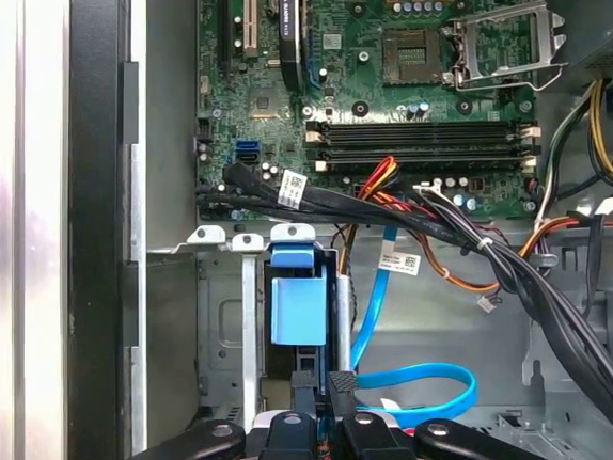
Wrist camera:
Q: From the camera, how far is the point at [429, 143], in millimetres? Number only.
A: 301
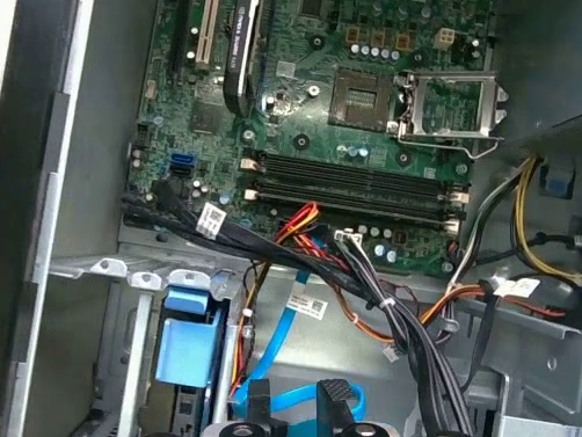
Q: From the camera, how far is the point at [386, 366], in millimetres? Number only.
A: 351
